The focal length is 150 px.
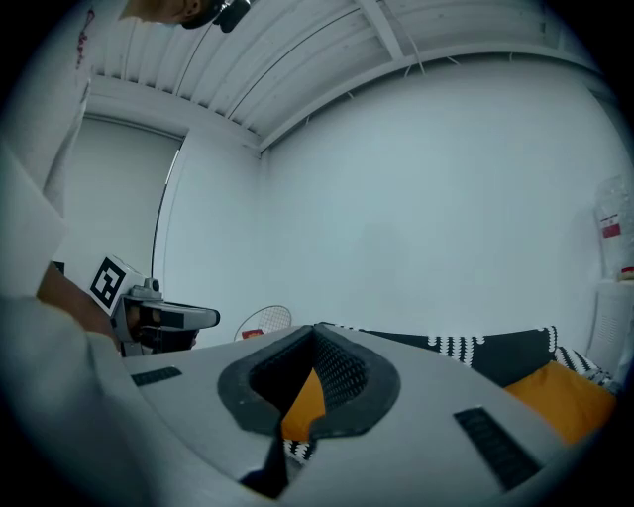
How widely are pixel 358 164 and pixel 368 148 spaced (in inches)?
6.40

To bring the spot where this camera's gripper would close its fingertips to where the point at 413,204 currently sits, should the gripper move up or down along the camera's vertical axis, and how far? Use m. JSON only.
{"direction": "up", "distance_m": 0.320}

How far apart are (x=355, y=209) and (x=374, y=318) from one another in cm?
72.9

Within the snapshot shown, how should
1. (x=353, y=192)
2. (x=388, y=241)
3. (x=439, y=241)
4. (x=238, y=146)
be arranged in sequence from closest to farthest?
(x=439, y=241), (x=388, y=241), (x=353, y=192), (x=238, y=146)

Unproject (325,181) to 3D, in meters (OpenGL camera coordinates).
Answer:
(0.091, 0.571, -1.198)

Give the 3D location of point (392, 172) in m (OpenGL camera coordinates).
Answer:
(0.517, 0.508, -0.865)

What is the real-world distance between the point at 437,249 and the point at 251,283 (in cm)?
163.2

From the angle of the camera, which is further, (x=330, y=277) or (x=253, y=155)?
(x=253, y=155)

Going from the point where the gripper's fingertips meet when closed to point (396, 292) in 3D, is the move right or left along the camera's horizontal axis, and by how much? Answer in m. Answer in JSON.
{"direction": "right", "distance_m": 0.480}

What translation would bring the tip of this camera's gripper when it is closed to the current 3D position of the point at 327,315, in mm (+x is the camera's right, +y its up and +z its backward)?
(100, -425, -930)

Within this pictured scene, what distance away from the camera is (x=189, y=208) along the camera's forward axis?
3.705 ft

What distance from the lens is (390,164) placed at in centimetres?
87.6

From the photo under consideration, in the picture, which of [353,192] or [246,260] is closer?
[353,192]

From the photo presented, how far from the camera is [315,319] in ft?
3.58

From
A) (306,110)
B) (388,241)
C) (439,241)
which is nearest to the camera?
(439,241)

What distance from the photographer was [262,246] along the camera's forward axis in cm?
160.8

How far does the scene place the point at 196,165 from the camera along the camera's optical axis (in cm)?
117.2

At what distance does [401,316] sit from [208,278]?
1.55 meters

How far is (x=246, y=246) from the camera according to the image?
154.4 centimetres

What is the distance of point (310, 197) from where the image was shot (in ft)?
4.18

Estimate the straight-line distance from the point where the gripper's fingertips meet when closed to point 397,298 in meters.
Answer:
0.86

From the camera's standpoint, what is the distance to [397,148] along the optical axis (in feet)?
2.79

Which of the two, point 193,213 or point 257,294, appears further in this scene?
point 257,294

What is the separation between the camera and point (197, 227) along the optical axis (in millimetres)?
1180

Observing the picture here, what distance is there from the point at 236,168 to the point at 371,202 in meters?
1.56

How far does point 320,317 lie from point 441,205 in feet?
3.55

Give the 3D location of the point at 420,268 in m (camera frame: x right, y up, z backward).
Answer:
(0.582, -0.106, -0.723)
